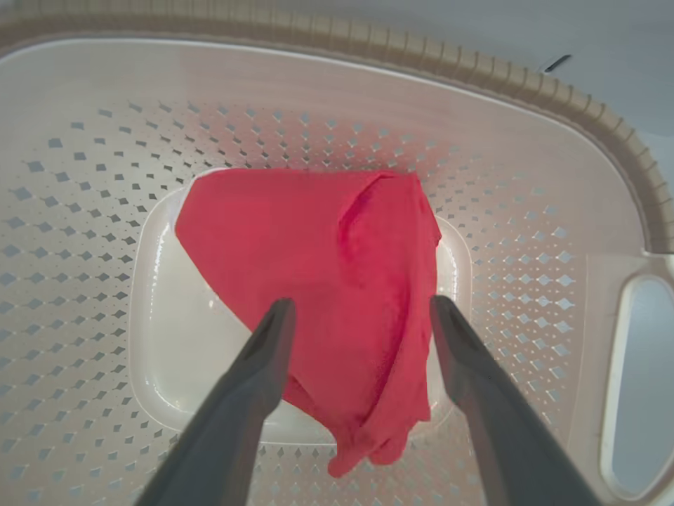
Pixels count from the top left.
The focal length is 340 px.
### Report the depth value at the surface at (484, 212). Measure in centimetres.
18.2 cm

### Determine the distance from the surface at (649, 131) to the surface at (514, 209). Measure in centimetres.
27.1 cm

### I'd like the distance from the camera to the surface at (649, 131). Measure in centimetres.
30.4 cm

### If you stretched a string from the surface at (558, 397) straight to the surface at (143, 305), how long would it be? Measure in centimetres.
24.5 cm

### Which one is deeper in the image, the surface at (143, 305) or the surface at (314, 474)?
The surface at (143, 305)

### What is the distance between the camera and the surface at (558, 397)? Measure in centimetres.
13.9 cm

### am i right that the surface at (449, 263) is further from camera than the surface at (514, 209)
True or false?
True

